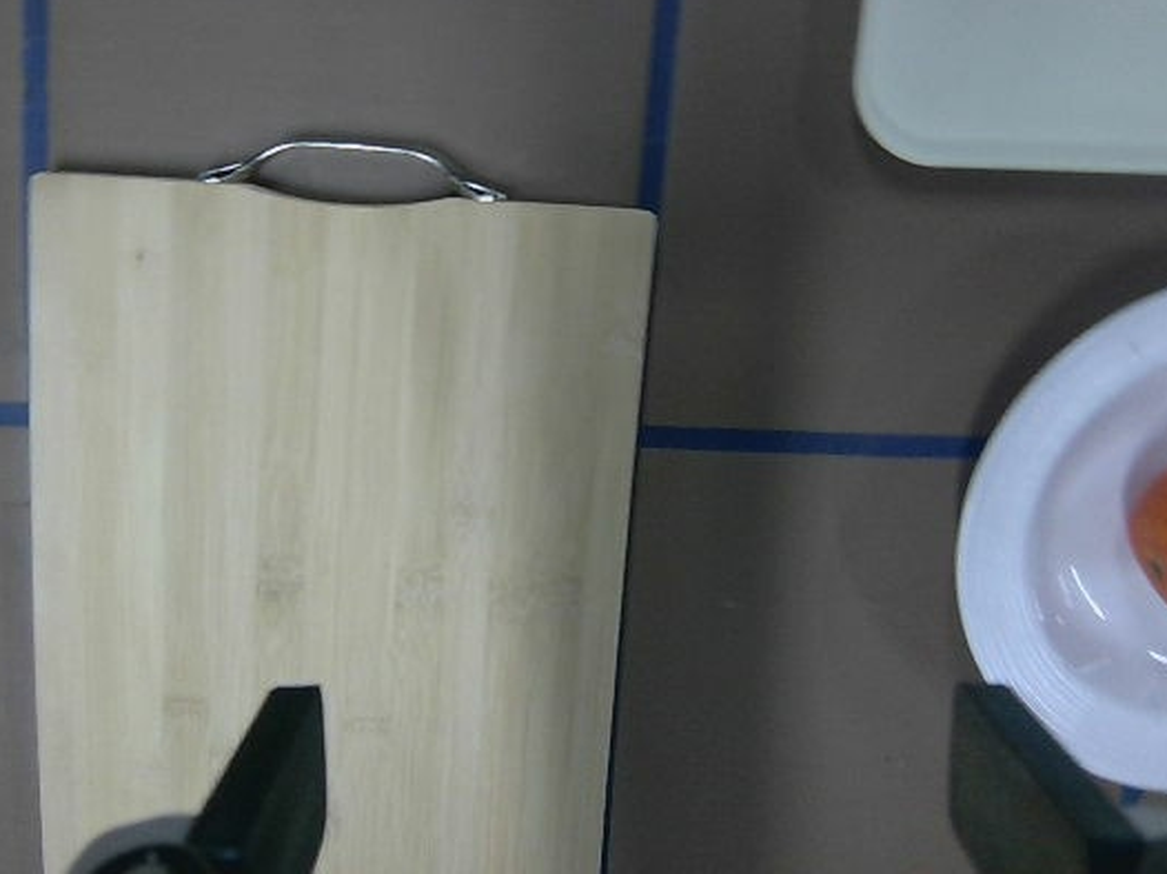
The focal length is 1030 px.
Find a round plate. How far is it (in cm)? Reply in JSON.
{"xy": [1143, 695], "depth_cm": 44.8}
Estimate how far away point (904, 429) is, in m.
0.441
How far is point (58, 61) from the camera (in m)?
0.391
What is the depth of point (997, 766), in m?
0.131
